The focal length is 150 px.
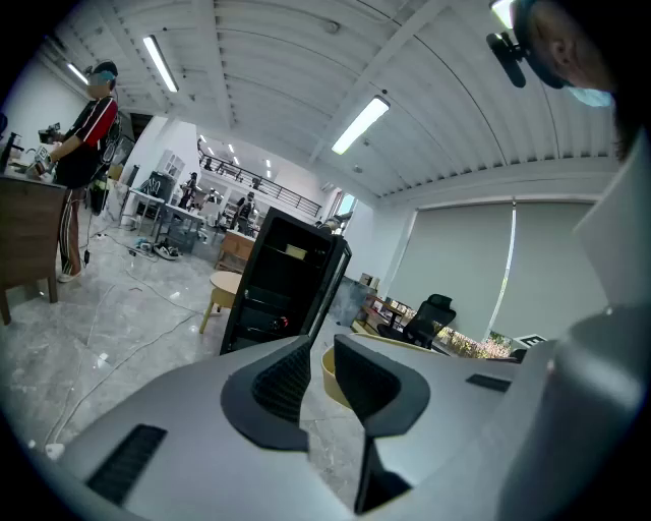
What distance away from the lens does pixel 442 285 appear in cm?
167.6

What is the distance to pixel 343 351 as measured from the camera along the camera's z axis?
3.70 inches

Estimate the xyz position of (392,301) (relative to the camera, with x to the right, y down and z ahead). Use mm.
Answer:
(1091, 665, 2303)

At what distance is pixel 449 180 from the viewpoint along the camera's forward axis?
175.7 cm

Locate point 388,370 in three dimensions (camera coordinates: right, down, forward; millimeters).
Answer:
(30, 52, 60)

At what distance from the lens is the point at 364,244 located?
10.641 ft

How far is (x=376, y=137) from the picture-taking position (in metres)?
1.733

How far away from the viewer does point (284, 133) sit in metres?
2.208

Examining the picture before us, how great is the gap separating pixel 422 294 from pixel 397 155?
6.731 feet

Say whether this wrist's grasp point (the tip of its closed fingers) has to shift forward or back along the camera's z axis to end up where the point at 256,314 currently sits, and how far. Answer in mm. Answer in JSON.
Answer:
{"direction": "forward", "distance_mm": 663}

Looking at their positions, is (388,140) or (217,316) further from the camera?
(388,140)

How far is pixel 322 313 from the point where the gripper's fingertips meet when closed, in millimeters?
925

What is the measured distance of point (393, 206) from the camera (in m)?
2.831

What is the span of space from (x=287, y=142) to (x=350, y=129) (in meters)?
1.558

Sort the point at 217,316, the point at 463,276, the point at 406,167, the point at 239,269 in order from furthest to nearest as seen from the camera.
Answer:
the point at 239,269, the point at 406,167, the point at 463,276, the point at 217,316

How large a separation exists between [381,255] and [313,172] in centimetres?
207.3

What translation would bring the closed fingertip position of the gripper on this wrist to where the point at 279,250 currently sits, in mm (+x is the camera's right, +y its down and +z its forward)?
(-203, -95, 541)

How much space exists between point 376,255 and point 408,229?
745 millimetres

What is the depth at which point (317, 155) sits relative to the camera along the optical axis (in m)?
2.569

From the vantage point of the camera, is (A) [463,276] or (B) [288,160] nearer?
(A) [463,276]

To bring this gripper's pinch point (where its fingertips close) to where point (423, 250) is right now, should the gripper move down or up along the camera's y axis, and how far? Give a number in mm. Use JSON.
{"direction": "up", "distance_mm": 199}

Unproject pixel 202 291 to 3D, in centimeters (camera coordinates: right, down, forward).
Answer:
(-140.0, 36.2, 149.2)

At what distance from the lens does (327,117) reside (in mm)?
1647

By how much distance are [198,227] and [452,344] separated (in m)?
4.428

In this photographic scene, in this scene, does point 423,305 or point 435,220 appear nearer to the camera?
point 423,305

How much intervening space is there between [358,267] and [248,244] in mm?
2182

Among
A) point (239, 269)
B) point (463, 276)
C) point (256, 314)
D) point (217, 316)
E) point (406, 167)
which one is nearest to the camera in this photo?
point (256, 314)
